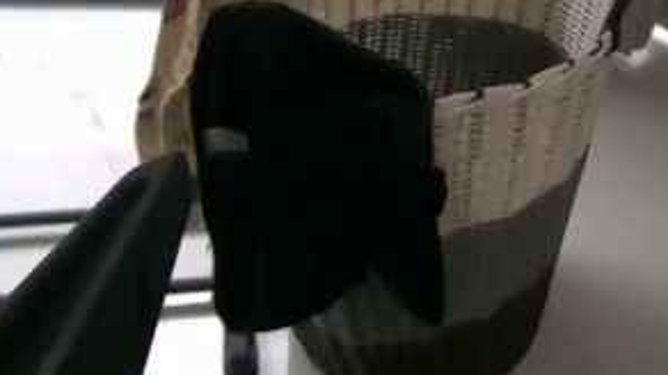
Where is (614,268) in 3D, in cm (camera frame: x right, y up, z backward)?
(38.9, -11.3, -99.1)

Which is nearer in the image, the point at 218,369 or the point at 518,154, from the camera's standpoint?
the point at 518,154

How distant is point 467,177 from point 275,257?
0.17 metres

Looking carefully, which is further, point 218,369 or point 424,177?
point 218,369

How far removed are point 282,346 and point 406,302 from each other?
370 mm

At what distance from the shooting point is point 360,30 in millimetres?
875

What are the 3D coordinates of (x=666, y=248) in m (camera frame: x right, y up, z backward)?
(0.478, -0.088, -1.019)

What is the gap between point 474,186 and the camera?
57.7 cm

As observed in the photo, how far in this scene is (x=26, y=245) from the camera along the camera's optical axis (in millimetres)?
991

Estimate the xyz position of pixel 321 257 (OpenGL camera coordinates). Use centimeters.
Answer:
(-0.7, -4.8, -50.7)

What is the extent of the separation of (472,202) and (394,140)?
0.14 m

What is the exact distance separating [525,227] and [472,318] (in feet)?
0.42

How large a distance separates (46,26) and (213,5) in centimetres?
98.7

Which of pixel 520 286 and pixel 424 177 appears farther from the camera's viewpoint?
pixel 520 286

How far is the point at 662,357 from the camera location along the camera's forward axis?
884 millimetres

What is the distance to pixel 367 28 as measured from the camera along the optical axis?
2.887 feet

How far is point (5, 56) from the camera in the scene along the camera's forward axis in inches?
51.05

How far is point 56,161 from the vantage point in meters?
1.11

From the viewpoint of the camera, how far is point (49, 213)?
1.02m

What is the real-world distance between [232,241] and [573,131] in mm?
300

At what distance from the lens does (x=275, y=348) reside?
0.89 meters
